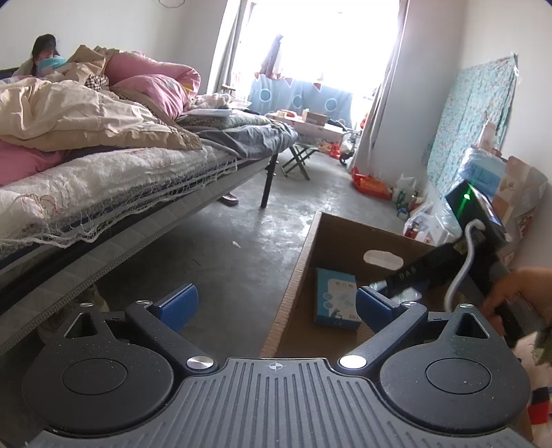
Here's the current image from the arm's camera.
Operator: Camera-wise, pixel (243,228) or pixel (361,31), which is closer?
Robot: Pixel (243,228) is closer.
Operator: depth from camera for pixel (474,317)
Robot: I'd estimate 0.07 metres.
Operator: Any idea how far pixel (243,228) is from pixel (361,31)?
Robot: Just about 3.09 metres.
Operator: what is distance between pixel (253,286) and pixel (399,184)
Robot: Roughly 1.78 metres in a straight line.
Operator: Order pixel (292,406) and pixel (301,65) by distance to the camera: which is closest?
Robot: The nearer one is pixel (292,406).
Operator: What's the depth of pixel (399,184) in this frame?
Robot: 2.13 metres, roughly.
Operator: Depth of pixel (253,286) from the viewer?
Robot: The camera is 0.95 metres from pixel (253,286).
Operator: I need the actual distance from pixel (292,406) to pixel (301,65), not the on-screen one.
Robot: Straight line: 3.68 metres.
